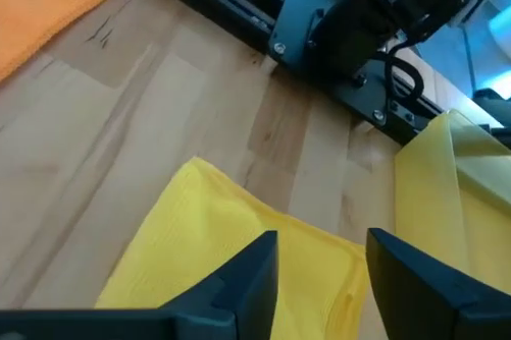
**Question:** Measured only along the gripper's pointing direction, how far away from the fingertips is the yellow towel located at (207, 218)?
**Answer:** 80 mm

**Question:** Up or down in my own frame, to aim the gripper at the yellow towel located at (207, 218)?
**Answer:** down

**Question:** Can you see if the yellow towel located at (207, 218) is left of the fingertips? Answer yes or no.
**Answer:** yes

